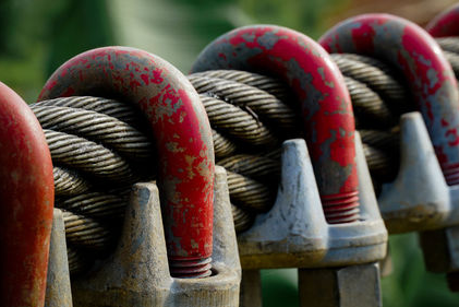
Query: What's the range from the camera to the metal saddle clamp at (426,172), in centimetres?
Result: about 52.5 cm
